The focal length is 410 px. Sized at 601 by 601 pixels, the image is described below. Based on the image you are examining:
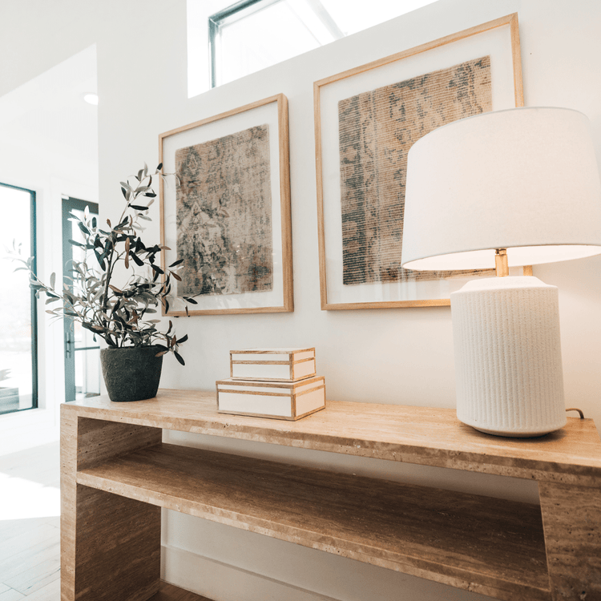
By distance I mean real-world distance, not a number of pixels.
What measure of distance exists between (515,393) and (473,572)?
0.32 metres

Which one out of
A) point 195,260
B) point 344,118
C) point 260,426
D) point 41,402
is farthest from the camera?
point 41,402

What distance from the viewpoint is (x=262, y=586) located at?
1.35 meters

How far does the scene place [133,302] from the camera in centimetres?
139

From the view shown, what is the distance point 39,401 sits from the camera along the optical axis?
3.51 metres

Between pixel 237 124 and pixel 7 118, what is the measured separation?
6.59 feet

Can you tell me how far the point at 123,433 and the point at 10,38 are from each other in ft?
7.83

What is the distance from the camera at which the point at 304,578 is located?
1.28 m

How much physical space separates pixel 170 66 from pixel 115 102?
338mm

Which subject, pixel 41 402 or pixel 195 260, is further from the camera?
pixel 41 402

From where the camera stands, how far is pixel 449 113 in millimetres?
1120

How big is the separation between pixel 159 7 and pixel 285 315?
1390 millimetres

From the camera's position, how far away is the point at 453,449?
743 millimetres

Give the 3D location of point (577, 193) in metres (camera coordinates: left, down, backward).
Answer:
(-0.46, -0.18, -0.68)

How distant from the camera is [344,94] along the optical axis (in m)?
1.29

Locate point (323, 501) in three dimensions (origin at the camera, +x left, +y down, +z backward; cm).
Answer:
(-6, 50, -102)

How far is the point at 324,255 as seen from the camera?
130cm

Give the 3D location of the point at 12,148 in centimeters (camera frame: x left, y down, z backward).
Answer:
(232, -123, -328)

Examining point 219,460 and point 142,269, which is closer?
point 219,460

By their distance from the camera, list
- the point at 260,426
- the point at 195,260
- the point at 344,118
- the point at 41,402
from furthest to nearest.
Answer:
1. the point at 41,402
2. the point at 195,260
3. the point at 344,118
4. the point at 260,426

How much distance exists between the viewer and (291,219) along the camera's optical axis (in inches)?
54.5

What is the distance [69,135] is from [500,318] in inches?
144
